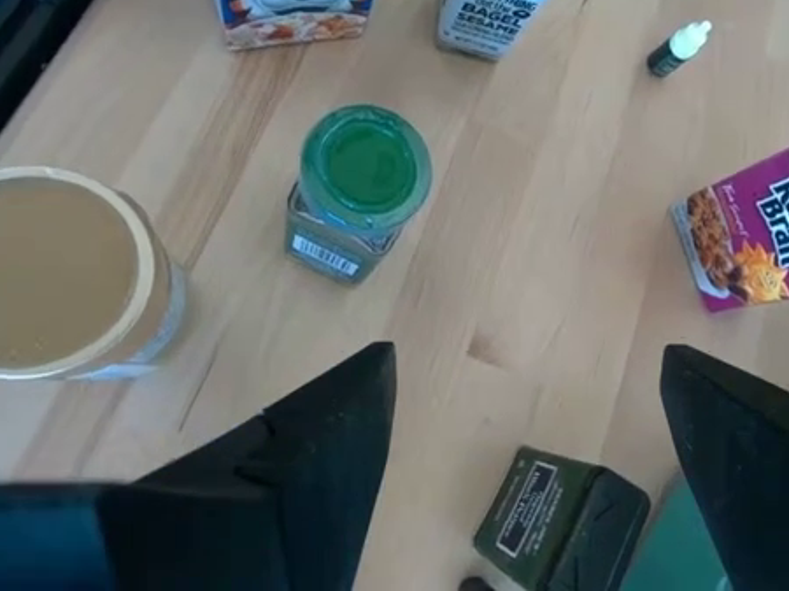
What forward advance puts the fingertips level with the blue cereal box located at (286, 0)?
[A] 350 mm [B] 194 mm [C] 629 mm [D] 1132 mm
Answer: [B]
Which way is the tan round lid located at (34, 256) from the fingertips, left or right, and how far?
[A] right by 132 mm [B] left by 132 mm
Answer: [B]
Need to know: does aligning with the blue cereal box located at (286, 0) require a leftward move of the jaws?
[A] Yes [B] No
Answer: [A]
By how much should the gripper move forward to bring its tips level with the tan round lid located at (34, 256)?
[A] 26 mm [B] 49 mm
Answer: [B]
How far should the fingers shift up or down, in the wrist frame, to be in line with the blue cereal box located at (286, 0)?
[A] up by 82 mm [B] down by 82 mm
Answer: [A]
